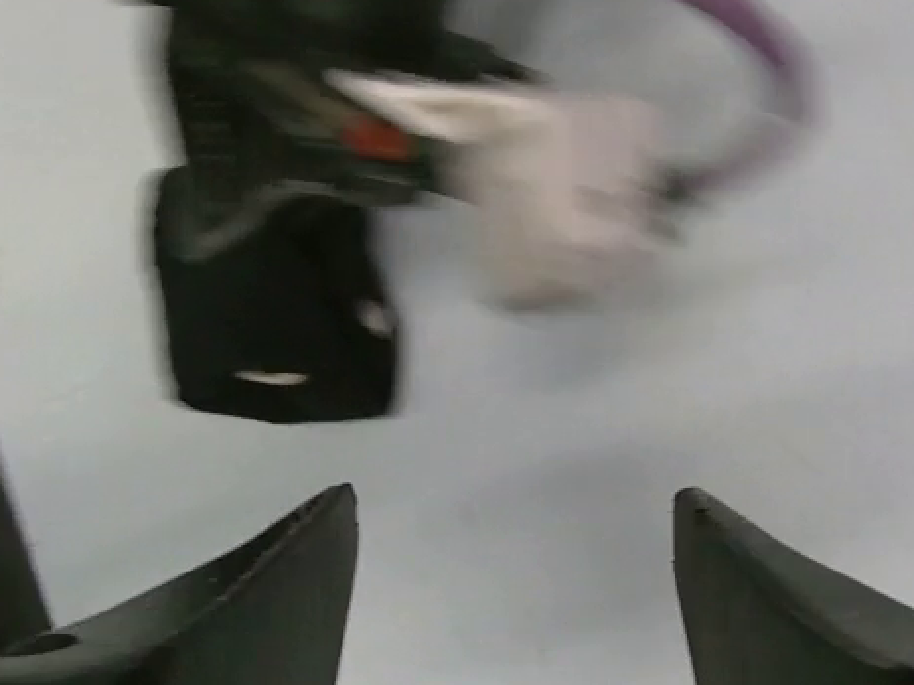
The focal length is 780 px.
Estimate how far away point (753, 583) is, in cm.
9.8
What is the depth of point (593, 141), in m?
0.162
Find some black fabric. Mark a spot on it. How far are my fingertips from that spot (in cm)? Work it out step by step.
Where the fingertips would meet: at (512, 505), depth ≈ 14.9 cm
Black fabric: at (293, 299), depth ≈ 27.7 cm
Ahead = object depth - fingertip depth = 27.7 - 14.9 = 12.8 cm
Right of the fingertips ≈ -8.0 cm
Down from the fingertips ≈ -5.9 cm
Straight-line distance = √(ahead² + right² + down²) = √(12.8² + (-8.0)² + (-5.9)²) = 16.2 cm
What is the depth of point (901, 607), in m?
0.089
